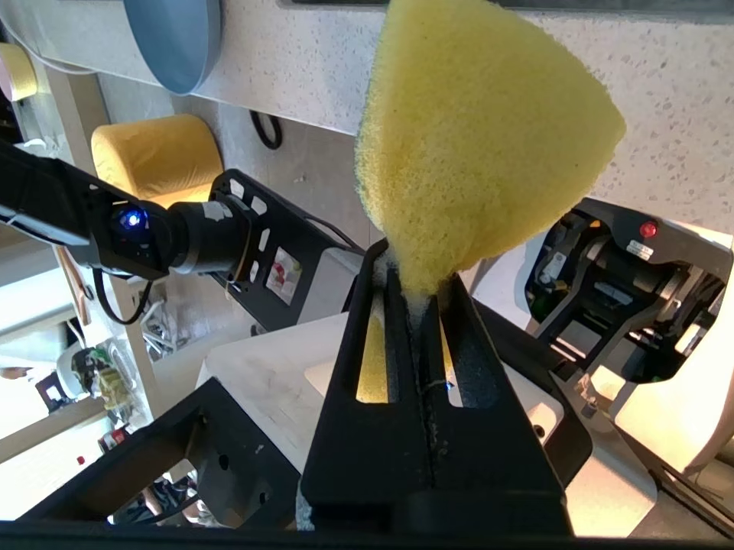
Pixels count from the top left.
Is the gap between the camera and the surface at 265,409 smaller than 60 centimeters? Yes
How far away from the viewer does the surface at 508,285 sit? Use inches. Around 44.5 inches
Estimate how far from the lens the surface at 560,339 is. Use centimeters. Around 97.3 centimeters
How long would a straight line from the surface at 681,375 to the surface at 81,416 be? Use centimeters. Around 393.6 centimeters
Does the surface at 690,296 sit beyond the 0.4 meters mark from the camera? Yes
